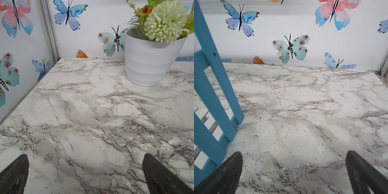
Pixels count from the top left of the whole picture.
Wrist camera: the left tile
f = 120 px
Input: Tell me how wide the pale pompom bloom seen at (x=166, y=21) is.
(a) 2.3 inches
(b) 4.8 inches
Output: (a) 2.3 inches
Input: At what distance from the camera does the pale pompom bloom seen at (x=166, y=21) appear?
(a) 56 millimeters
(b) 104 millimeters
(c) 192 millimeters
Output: (c) 192 millimeters
